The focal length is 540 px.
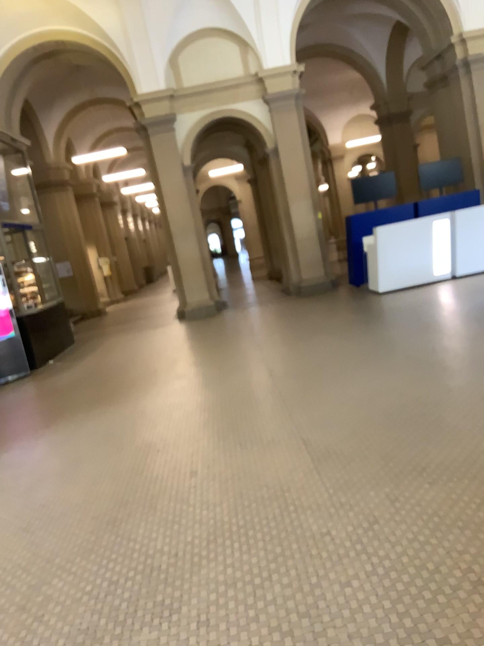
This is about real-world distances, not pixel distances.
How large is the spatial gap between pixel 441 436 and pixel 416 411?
19.4 inches

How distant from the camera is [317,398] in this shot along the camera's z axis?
4.53 meters

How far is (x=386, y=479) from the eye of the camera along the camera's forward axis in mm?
2971

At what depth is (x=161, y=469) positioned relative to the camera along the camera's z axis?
374cm

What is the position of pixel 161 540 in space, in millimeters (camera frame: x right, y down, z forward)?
(-424, 1136, 2822)

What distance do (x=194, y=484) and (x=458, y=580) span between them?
5.68 ft

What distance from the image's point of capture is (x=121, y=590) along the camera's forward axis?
246cm

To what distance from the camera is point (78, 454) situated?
4.40 metres

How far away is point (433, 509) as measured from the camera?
2.59 metres

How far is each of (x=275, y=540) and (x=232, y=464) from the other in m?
1.01

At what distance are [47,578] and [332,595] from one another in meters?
1.44

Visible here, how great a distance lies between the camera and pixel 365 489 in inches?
114

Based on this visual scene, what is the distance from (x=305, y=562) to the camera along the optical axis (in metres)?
2.38

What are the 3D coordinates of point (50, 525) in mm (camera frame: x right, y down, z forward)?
(-1153, 1219, 3254)

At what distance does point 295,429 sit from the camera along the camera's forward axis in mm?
3980

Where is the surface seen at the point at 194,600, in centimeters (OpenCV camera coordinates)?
(-21, 117, 229)
